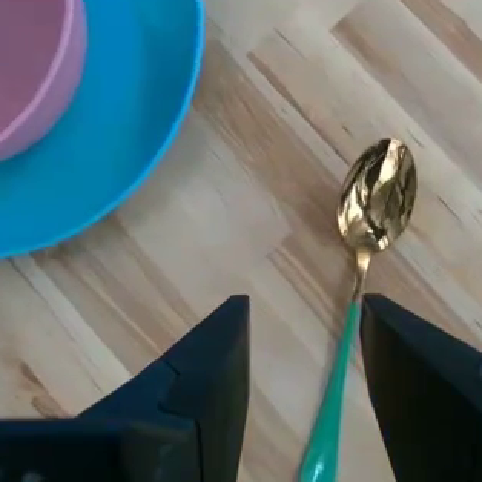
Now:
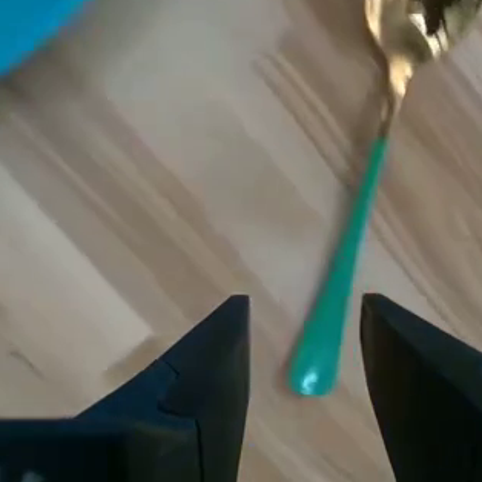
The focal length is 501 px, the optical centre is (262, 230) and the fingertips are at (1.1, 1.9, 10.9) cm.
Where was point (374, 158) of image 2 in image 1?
[351, 315]
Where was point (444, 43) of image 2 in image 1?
[390, 238]
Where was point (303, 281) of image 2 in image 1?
[305, 407]
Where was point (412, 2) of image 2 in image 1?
[367, 215]
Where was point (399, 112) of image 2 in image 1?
[365, 283]
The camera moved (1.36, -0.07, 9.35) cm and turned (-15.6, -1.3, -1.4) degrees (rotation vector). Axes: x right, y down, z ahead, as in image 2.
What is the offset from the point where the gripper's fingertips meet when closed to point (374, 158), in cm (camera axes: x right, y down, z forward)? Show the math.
Same point in image 1: (351, 315)
Lens distortion: small
With the camera's turn undone = (351, 315) rotated by (15.6, 1.3, 1.4) degrees = (362, 180)
Parallax in y = 180 − 158 = 22 px
Pixels from centre = 180 − 230 = -50 px
Depth = (focal length × move down − pixels from centre × move ahead) / parallax = (501 × (-0.07) − (-50) × 9.35) / 22 = (-35.07 − (-467.5)) / 22 = 432.43 / 22 = 19.7 cm
Right of the camera = (x − centre x) × depth / focal length = (374 − 262) × 19.7 / 501 = 4.4 cm
Down from the camera = (y − centre y) × depth / focal length = (158 − 230) × 19.7 / 501 = -2.8 cm
From the fingertips = (right, down, depth) − fingertips = (4.4, -2.8, 19.7) − (1.1, 1.9, 10.9) = (3.3, -4.7, 8.8) cm
Between the fingers? no
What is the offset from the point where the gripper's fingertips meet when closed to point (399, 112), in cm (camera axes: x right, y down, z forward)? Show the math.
Same point in image 1: (365, 283)
Lens distortion: small
With the camera's turn undone = (365, 283) rotated by (15.6, 1.3, 1.4) degrees = (378, 148)
Parallax in y = 148 − 112 = 36 px
Pixels from centre = 148 − 230 = -82 px
Depth = (focal length × move down − pixels from centre × move ahead) / parallax = (501 × (-0.07) − (-82) × 9.35) / 36 = (-35.07 − (-766.7)) / 36 = 731.63 / 36 = 20.3 cm
Right of the camera = (x − centre x) × depth / focal length = (399 − 262) × 20.3 / 501 = 5.6 cm
Down from the camera = (y − centre y) × depth / focal length = (112 − 230) × 20.3 / 501 = -4.8 cm
From the fingertips = (right, down, depth) − fingertips = (5.6, -4.8, 20.3) − (1.1, 1.9, 10.9) = (4.5, -6.7, 9.4) cm
Between the fingers? no
